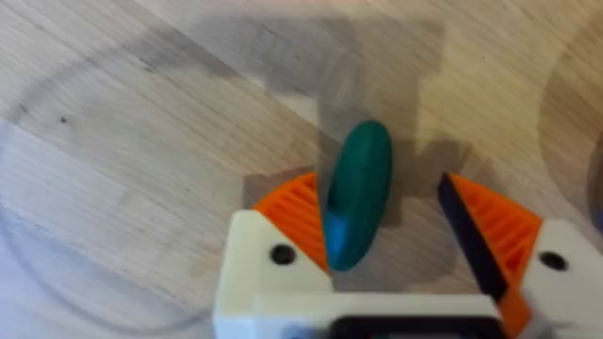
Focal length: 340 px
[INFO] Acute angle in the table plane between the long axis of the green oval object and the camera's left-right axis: 81 deg
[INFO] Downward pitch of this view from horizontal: 76 deg
